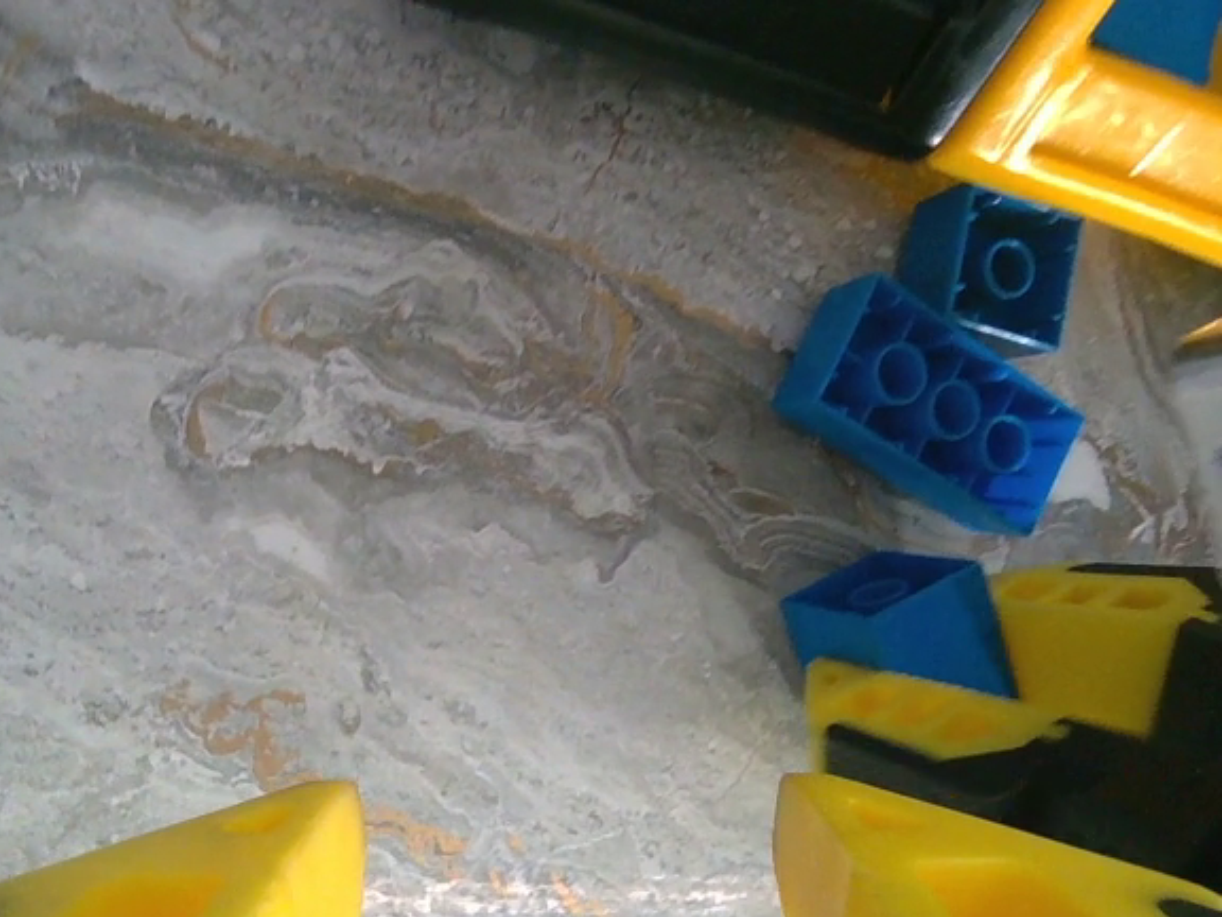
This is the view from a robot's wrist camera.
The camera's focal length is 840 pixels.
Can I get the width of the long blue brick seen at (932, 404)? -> About 3.7 centimeters across.
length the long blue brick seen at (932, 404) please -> around 6.8 centimeters
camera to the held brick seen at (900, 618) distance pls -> 17.3 centimeters.
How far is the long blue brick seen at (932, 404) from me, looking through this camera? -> Looks like 18.1 centimeters.
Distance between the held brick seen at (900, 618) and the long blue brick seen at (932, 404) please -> My estimate is 4.8 centimeters.
